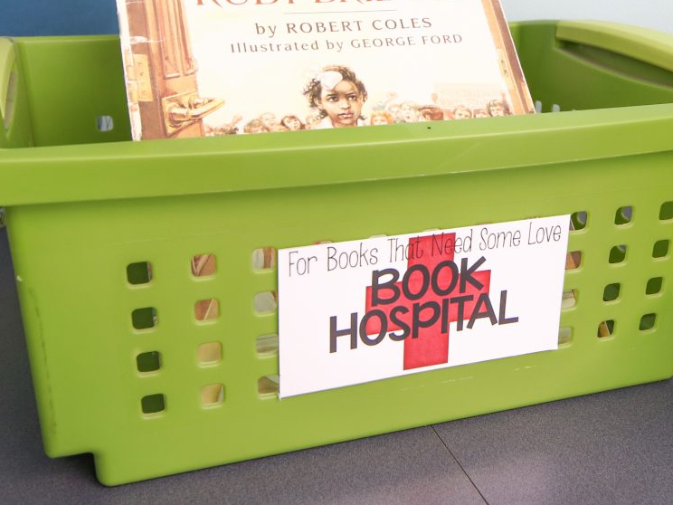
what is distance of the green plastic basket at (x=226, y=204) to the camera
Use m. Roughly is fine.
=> approx. 0.44 m
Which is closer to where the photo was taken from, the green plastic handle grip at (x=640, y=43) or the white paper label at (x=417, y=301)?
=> the white paper label
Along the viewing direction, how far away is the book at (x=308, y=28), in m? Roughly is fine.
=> approx. 0.56 m
